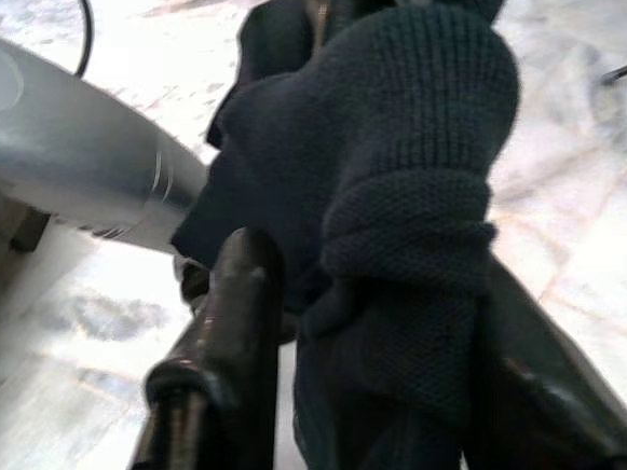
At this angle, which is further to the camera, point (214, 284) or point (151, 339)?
point (151, 339)

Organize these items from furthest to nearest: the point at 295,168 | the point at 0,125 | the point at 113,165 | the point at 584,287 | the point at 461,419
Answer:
the point at 584,287 → the point at 113,165 → the point at 0,125 → the point at 295,168 → the point at 461,419

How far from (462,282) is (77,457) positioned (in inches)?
34.48

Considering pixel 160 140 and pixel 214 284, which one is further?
pixel 160 140

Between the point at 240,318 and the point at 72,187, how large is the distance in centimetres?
22.3

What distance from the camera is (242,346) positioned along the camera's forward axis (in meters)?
0.06

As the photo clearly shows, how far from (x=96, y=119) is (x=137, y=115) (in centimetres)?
3.3

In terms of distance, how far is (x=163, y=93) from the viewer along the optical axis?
116.7 cm

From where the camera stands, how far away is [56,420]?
2.511ft

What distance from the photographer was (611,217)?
86.5 cm

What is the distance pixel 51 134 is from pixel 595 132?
3.545 feet

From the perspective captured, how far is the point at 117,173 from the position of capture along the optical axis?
25.5 centimetres

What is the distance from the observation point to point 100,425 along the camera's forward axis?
0.75 m

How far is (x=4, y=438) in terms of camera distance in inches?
29.97

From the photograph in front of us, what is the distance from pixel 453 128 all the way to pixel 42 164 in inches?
9.27

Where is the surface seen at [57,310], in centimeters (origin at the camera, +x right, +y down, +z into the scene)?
(-51.9, 15.4, 86.4)

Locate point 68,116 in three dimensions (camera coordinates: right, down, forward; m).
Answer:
(-0.132, -0.064, 0.229)

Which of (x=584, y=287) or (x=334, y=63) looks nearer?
(x=334, y=63)

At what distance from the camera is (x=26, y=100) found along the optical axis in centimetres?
21.4

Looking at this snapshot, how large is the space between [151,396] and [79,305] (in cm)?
93.3

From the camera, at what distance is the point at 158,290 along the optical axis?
872 mm

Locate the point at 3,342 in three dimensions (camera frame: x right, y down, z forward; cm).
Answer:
(-61.5, 21.3, 84.3)

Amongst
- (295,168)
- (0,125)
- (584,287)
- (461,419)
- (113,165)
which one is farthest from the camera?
(584,287)
